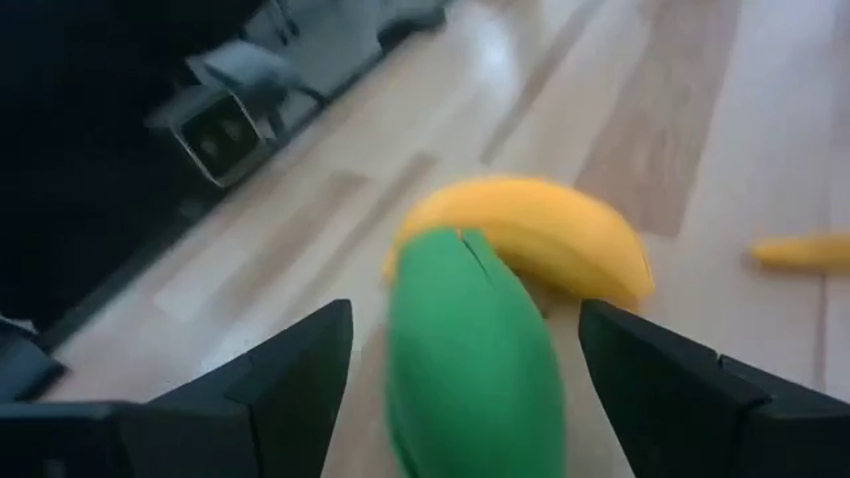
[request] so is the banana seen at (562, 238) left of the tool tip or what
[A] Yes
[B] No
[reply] [B] No
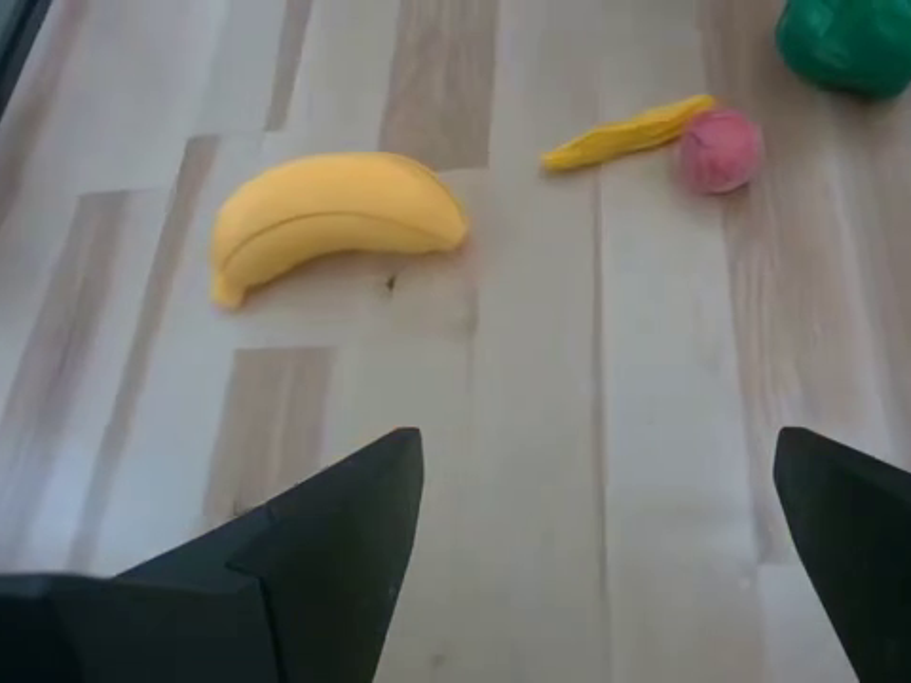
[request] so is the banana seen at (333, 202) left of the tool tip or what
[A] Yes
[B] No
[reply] [A] Yes
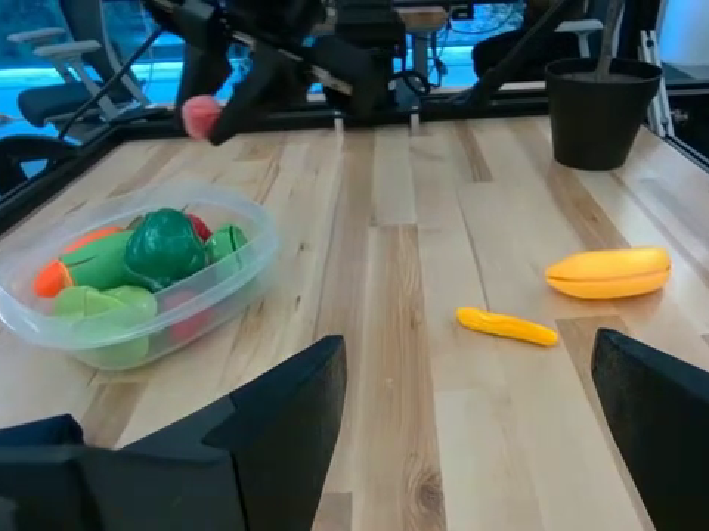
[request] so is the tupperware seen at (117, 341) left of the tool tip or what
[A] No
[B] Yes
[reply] [B] Yes
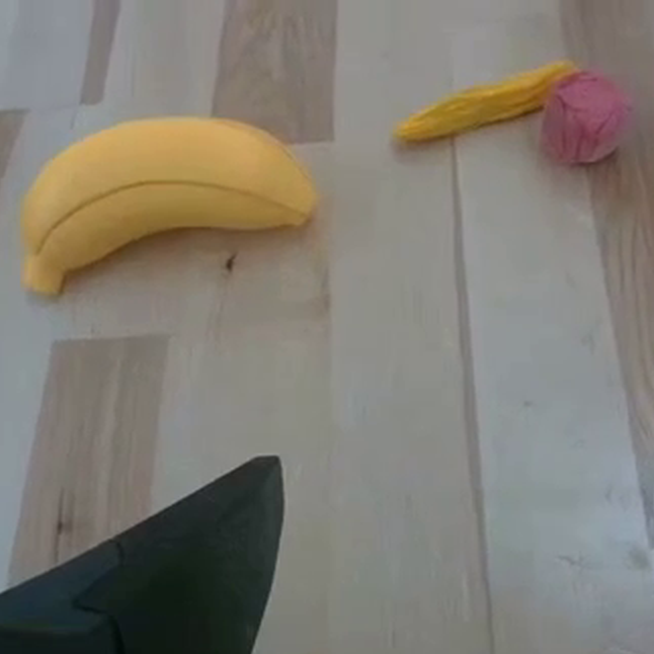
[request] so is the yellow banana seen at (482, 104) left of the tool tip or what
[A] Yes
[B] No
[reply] [B] No
